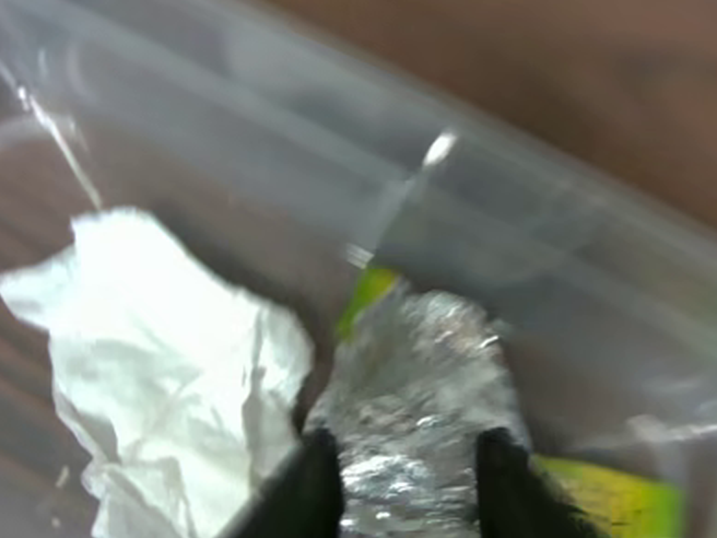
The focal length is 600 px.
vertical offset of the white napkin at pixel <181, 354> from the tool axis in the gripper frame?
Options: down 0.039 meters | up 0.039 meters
down 0.039 meters
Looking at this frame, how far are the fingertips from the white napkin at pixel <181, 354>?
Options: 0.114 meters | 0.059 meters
0.114 meters
